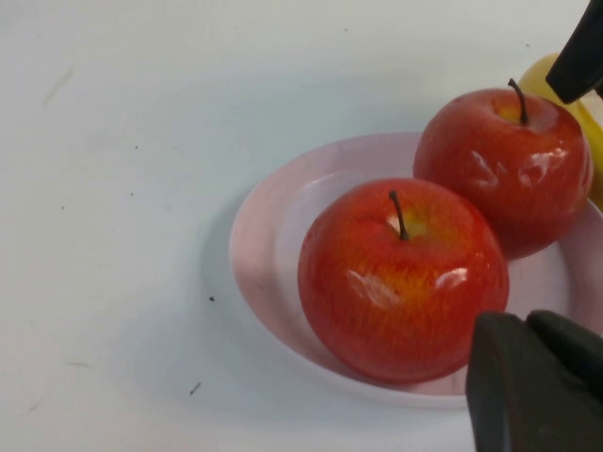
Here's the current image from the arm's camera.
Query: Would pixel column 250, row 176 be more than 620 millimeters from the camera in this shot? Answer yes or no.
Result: No
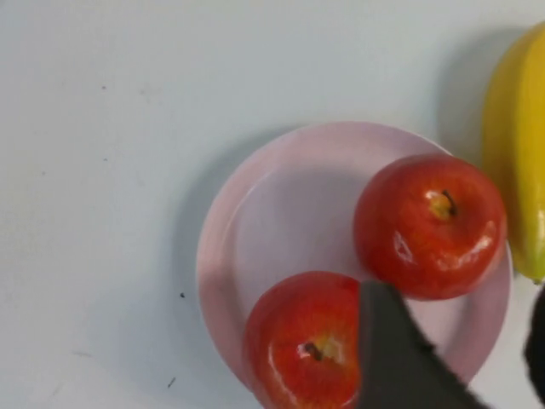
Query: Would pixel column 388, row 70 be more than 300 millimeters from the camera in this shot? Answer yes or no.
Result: Yes
